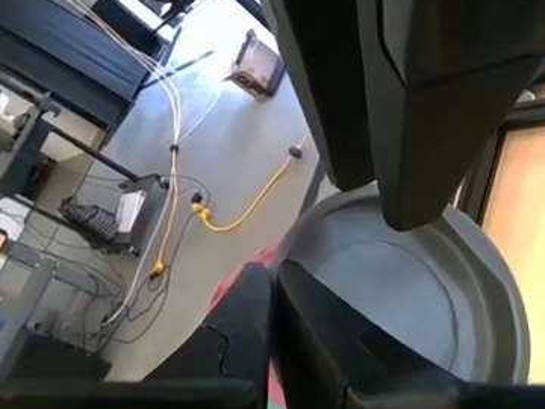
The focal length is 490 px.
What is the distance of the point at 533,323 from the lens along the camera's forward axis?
0.426 meters

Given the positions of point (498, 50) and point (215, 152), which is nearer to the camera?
point (498, 50)

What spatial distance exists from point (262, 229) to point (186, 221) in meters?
0.695

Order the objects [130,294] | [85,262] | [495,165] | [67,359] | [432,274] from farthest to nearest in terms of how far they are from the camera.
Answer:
[85,262] > [130,294] > [67,359] > [495,165] > [432,274]

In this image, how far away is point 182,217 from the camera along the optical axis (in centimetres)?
288.0

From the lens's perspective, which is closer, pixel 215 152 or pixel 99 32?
pixel 215 152

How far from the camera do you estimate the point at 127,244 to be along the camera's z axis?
3038mm

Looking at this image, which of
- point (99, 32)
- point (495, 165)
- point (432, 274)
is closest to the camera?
point (432, 274)

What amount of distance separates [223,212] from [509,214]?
215.9 cm

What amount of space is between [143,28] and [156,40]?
0.206 metres

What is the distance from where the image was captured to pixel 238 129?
296.5 cm

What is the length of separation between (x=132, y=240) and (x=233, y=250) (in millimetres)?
1001

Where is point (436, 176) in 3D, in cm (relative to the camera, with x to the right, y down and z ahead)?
(3.2, -0.6, 10.2)

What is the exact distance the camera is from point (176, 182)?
3.190 metres

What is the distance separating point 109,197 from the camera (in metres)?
3.437

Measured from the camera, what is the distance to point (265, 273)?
0.099 metres

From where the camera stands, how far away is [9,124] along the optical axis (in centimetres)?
279.9

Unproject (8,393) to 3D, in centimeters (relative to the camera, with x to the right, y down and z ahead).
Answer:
(-1.9, 1.4, 3.3)

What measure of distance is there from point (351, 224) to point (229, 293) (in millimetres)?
53

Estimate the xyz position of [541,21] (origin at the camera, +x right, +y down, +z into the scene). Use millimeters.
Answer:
(43, -30, 83)

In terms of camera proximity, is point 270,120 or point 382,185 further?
point 270,120

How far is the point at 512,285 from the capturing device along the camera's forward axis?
0.124 metres

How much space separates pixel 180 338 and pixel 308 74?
7.639ft
